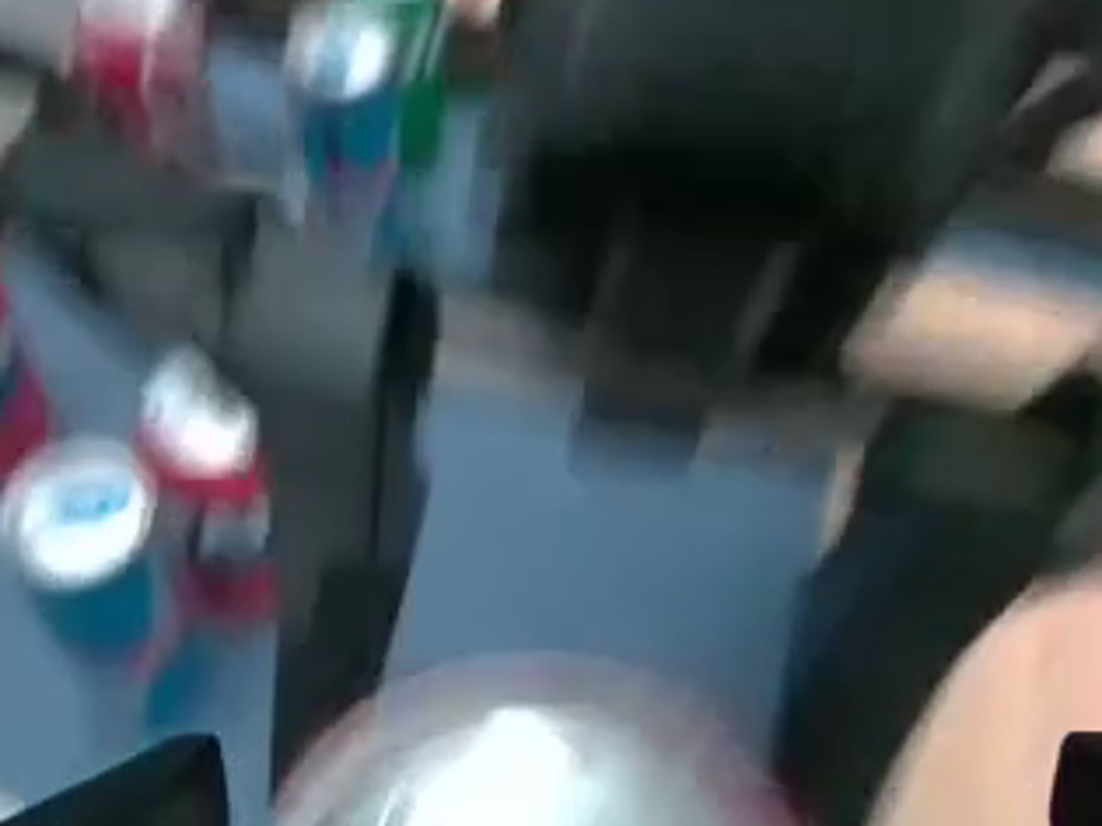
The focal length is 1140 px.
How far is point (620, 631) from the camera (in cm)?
55.5
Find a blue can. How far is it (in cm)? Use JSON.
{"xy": [344, 50], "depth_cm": 52.6}
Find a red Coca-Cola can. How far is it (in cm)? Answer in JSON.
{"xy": [159, 103], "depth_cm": 57.3}
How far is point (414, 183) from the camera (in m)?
0.684
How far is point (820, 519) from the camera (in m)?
0.606
